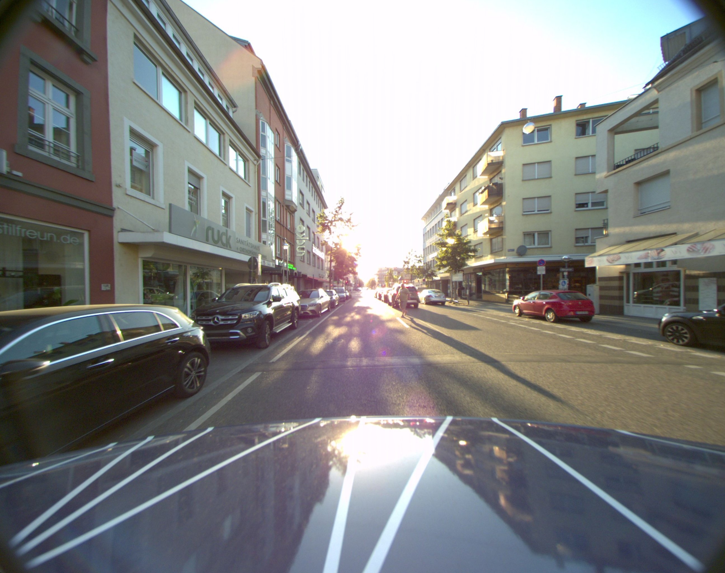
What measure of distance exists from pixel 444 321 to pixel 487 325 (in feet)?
5.97

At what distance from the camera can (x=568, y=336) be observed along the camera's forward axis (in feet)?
28.3

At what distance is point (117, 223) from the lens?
7132 millimetres

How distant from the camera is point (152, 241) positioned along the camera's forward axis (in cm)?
704

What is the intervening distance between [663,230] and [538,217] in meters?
12.3

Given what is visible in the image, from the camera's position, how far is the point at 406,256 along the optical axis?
46362 mm

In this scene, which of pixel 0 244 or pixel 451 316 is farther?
pixel 451 316

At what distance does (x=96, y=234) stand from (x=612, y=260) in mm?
19424

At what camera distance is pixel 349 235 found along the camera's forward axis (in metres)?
24.7

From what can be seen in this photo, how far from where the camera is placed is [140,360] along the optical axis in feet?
9.95

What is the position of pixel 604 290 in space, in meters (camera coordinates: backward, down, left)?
(-13.81, 0.05, -13.06)

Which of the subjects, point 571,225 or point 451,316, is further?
point 571,225

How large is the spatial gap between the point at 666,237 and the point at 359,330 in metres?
14.0

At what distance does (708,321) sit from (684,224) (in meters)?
7.02

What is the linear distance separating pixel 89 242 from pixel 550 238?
28437 millimetres

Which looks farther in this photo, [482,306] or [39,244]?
[482,306]

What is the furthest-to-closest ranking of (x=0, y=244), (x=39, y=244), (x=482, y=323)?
(x=482, y=323)
(x=39, y=244)
(x=0, y=244)

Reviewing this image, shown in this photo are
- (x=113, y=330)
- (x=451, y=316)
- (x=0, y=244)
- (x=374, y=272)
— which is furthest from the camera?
(x=374, y=272)

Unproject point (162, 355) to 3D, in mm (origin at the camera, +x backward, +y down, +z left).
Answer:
(-3358, 867, 2651)

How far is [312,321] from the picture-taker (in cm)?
1276

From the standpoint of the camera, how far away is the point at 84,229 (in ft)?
20.6

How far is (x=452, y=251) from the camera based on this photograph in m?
23.6

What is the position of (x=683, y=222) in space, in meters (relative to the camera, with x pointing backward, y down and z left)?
(-10.36, -2.73, -13.00)
